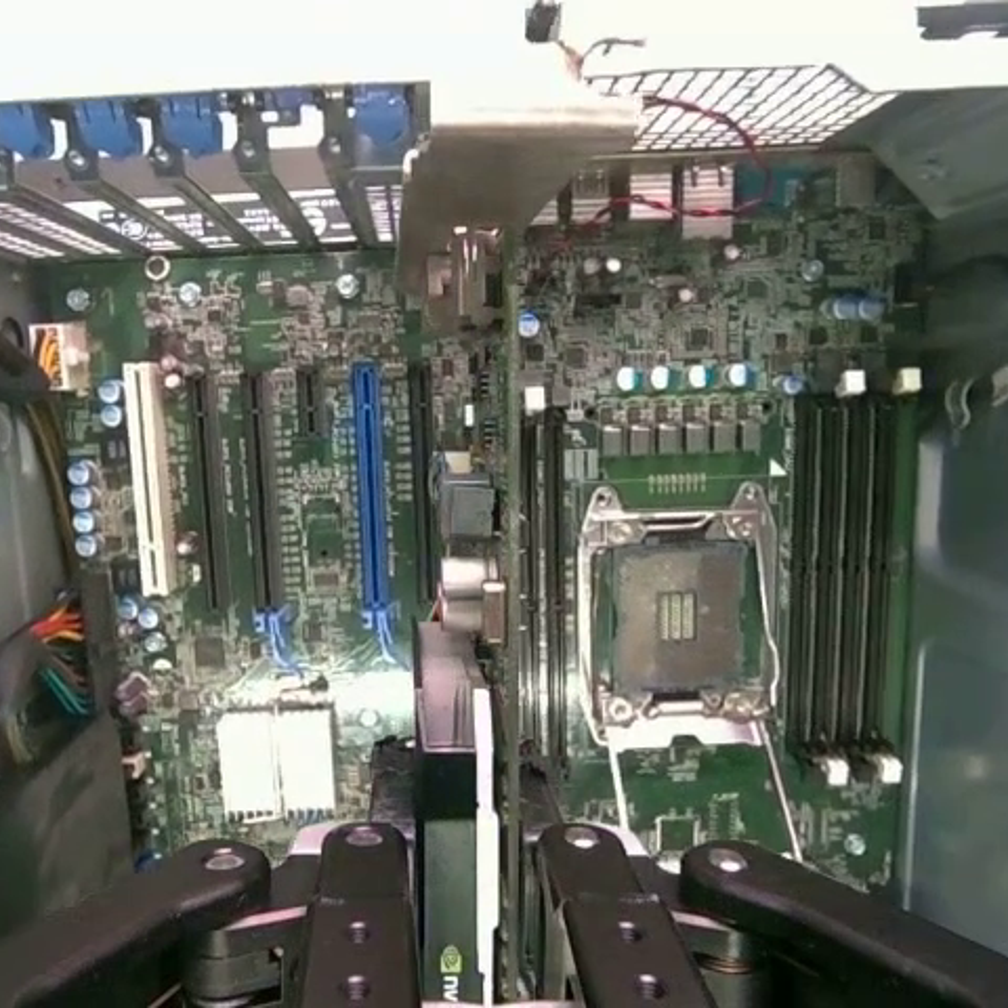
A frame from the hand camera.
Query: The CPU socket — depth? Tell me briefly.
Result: Maybe 316 mm.
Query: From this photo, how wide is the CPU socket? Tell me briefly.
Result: Just about 74 mm.
